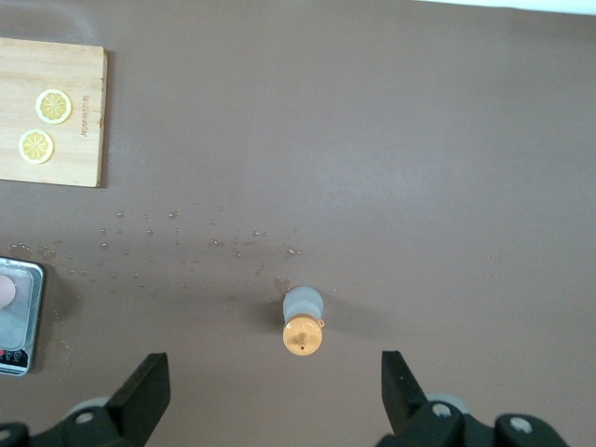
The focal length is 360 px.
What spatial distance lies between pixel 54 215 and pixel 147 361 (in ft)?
2.097

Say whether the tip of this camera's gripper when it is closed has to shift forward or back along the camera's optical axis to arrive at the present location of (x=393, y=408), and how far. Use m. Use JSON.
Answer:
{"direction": "back", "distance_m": 0.032}

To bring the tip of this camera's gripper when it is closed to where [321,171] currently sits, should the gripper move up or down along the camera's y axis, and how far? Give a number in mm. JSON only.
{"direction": "up", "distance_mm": 153}

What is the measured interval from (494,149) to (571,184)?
148 millimetres

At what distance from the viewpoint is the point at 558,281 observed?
0.634 metres

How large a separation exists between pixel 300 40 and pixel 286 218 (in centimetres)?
31.0

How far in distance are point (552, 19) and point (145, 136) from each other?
0.732m

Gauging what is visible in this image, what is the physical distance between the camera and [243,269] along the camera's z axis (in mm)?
643

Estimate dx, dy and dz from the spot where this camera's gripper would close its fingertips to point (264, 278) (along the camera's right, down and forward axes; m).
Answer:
(-0.054, 0.036, 0.480)

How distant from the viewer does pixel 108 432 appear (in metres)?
0.094

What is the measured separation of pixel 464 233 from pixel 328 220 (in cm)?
24.1

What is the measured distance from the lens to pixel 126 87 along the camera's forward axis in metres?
0.629

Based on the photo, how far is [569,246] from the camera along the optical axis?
0.631 metres

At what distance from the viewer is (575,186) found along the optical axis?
0.625 meters

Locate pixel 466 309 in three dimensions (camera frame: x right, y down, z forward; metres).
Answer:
(0.296, 0.151, 0.640)

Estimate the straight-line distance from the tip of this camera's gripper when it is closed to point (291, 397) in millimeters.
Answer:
552

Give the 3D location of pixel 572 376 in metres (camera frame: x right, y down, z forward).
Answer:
(0.490, 0.273, 0.643)

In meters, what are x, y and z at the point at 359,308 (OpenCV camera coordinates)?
(0.107, 0.150, 0.643)

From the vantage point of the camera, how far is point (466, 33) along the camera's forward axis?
616 millimetres

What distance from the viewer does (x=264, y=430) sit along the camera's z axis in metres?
0.657

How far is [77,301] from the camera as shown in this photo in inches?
25.64

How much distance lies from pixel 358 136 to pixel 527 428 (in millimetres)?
576
